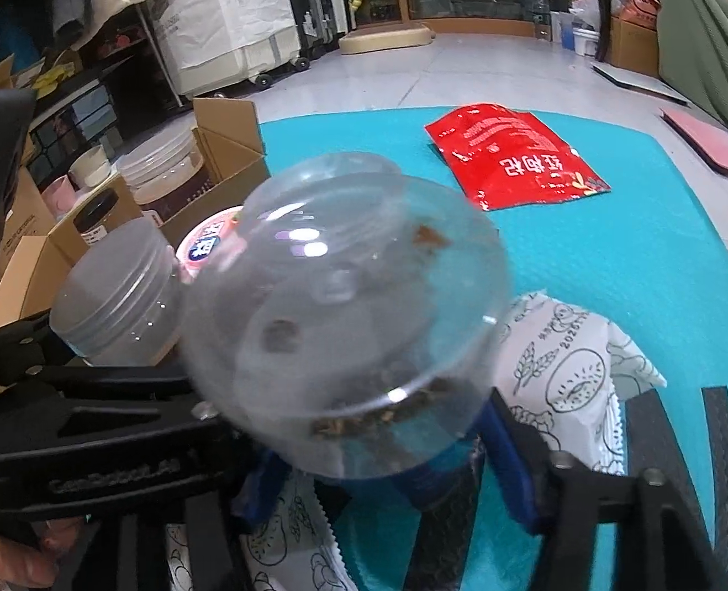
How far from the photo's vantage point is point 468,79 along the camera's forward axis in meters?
0.57

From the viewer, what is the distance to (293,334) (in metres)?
0.07

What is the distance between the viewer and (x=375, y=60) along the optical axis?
2.926 ft

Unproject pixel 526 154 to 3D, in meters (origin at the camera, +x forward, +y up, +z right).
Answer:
(0.267, 0.131, 0.146)

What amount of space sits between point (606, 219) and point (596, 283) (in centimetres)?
8.0

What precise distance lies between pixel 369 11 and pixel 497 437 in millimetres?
2534

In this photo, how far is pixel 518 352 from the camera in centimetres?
12.7

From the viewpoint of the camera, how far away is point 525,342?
0.13 m

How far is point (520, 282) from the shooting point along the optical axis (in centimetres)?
20.0

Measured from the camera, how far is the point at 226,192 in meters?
0.19

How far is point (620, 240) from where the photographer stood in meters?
0.20

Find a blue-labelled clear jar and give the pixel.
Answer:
(349, 318)

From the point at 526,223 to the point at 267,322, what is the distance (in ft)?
0.74

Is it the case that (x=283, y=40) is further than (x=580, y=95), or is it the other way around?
(x=283, y=40)

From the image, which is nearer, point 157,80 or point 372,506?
point 372,506

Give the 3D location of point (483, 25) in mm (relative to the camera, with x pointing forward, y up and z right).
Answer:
(1262, 1408, 582)

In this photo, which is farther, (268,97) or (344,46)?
(344,46)

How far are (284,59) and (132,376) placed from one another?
116.5cm

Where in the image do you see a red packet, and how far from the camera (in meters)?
(510,163), 0.266 meters
